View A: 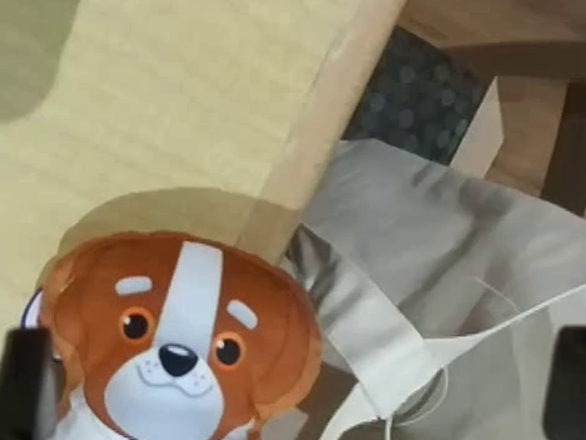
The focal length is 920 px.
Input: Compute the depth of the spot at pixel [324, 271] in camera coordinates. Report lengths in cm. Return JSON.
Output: {"result_cm": 42.9}
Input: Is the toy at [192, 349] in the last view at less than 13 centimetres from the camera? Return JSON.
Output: {"result": false}
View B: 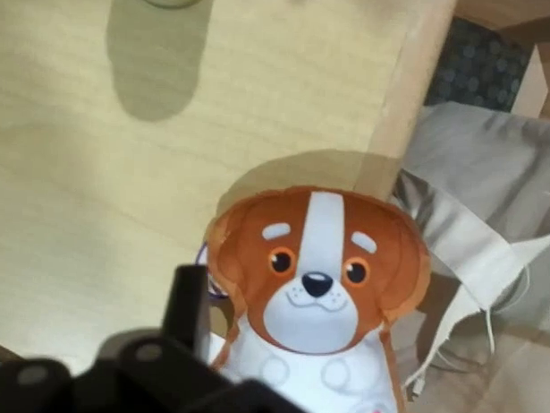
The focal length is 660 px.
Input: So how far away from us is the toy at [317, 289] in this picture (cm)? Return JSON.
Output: {"result_cm": 29.2}
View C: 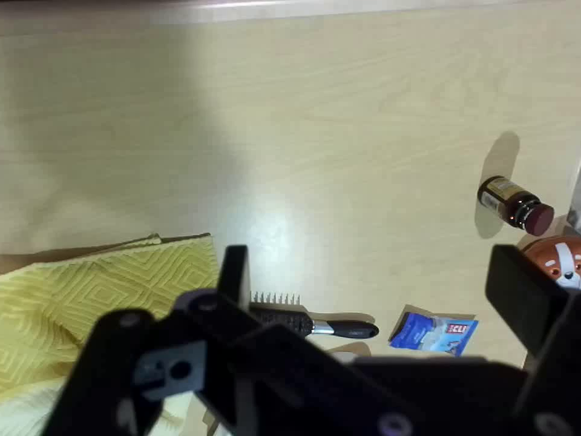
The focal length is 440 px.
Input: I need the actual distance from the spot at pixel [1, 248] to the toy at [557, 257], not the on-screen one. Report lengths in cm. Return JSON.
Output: {"result_cm": 72.0}
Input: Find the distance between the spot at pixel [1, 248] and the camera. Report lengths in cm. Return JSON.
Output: {"result_cm": 49.1}
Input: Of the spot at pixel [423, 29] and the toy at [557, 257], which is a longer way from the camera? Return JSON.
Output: {"result": "toy at [557, 257]"}
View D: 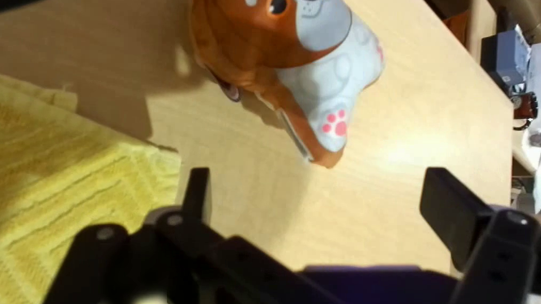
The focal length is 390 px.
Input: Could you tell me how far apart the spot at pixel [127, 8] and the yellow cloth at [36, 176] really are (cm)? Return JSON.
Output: {"result_cm": 9.7}
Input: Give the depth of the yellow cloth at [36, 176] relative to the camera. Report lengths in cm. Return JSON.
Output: {"result_cm": 16.3}
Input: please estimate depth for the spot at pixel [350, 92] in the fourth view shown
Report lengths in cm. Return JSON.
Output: {"result_cm": 20.1}
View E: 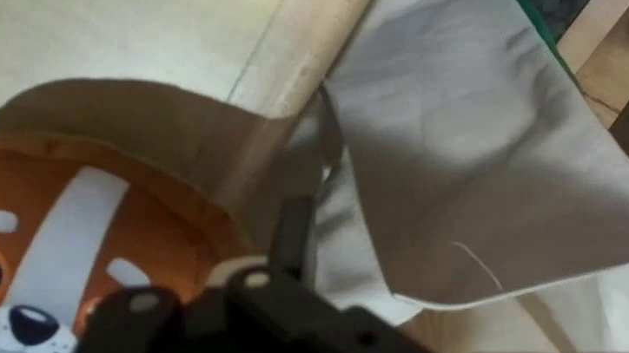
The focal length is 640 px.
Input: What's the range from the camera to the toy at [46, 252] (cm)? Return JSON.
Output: {"result_cm": 19.1}
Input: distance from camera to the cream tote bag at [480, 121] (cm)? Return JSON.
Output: {"result_cm": 30.9}
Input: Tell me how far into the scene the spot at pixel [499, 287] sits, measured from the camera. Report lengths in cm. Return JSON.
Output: {"result_cm": 21.1}
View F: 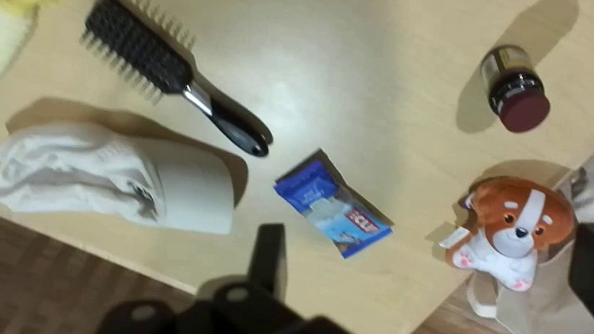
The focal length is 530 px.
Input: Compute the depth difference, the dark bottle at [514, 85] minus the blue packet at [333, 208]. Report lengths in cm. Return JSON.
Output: {"result_cm": -17.7}
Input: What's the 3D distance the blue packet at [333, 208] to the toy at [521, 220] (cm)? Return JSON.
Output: {"result_cm": 20.5}
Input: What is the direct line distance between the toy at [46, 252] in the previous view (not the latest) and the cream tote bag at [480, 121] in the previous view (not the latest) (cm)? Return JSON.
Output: {"result_cm": 20.3}
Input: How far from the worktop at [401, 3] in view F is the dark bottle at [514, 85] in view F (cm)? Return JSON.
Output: {"result_cm": 13.0}
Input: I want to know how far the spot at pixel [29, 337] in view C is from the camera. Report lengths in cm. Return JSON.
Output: {"result_cm": 53.2}
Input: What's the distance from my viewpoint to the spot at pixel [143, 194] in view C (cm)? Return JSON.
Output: {"result_cm": 50.2}
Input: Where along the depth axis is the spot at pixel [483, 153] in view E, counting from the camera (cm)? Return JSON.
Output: {"result_cm": 29.2}
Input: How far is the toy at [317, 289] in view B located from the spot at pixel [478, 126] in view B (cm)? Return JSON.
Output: {"result_cm": 27.8}
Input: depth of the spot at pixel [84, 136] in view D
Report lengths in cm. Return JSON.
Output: {"result_cm": 17.7}
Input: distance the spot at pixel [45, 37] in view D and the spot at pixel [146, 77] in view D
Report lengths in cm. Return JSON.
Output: {"result_cm": 5.1}
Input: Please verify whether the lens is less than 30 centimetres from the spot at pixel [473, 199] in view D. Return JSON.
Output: {"result": true}
